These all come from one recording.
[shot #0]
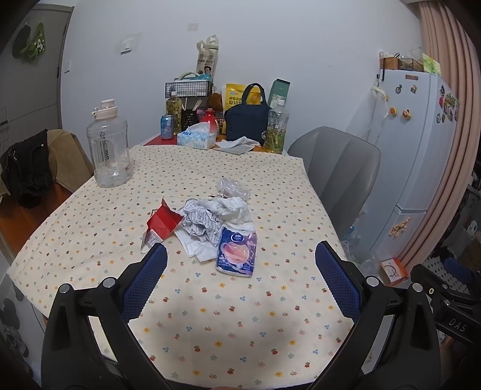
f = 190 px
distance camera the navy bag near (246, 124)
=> 791 millimeters
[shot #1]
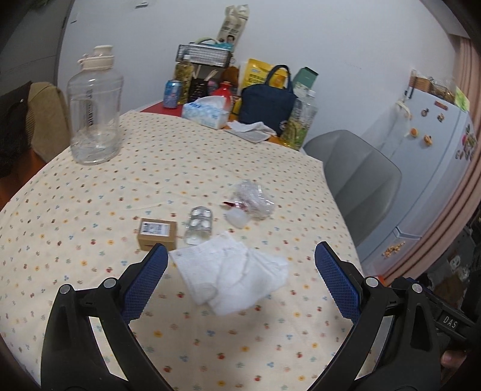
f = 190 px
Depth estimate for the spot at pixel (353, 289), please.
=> 63 millimeters
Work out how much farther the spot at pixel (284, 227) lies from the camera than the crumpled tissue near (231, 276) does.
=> 110 millimeters
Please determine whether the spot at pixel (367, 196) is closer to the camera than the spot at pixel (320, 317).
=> no
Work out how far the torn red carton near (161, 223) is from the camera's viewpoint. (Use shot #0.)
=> 297 millimeters
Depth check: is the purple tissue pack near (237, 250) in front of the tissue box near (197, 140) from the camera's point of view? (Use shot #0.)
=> yes
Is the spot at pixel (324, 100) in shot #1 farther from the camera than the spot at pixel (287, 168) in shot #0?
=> yes
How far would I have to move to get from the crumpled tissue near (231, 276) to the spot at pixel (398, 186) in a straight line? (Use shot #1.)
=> 673 millimeters
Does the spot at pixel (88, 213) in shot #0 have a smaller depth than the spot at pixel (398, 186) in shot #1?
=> yes
